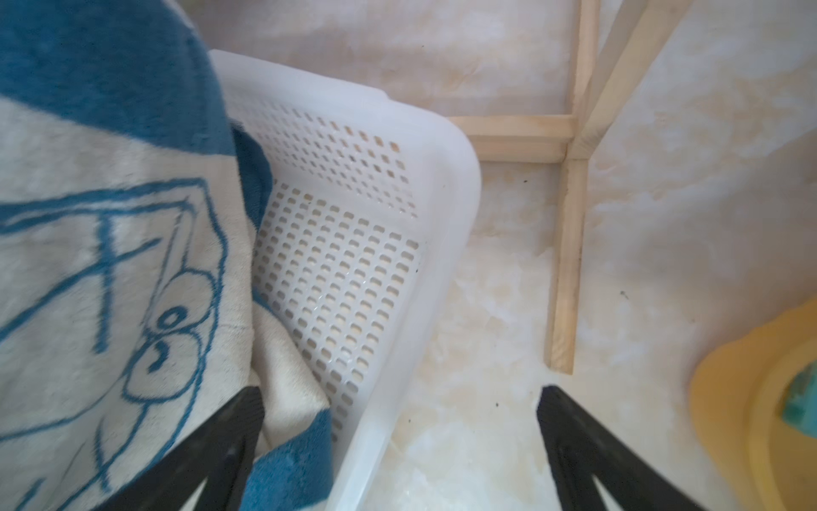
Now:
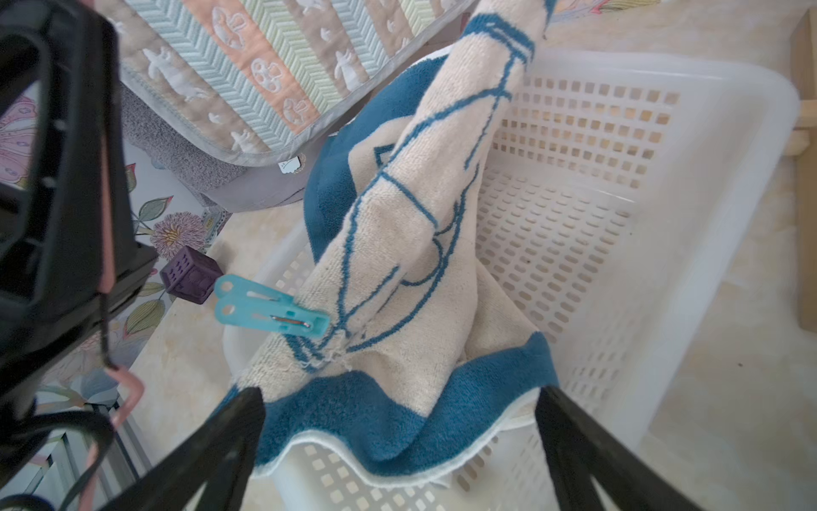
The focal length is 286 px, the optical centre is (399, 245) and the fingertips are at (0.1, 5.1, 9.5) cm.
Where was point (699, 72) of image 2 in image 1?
[400, 118]
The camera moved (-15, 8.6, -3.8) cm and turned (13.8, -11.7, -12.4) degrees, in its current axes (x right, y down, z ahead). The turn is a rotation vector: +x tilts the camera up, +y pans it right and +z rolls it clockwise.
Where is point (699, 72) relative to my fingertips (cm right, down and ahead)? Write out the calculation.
Same point in image 1: (400, 118)
Lens distortion: small
With the camera's turn undone = (400, 118) rotated by (-13.8, 11.7, 12.4) degrees = (476, 200)
Disparity in x = 476 - 699 = -223 px
Pixels from centre = 476 - 399 = 77 px
Depth = (focal length * move right - pixels from centre * move ahead) / disparity = (286 * (-15) - 77 * (-3.8)) / (-223) = (-4290 - (-292.6)) / (-223) = -3997.4 / (-223) = 17.9 cm
Right of the camera: about 18.9 cm
Down from the camera: about -10.1 cm
From the fingertips = (right, down, depth) - fingertips = (18.9, -10.1, 17.9) - (0.1, 5.1, 9.5) = (18.8, -15.2, 8.4) cm
Would closing now pinch that exact spot? no
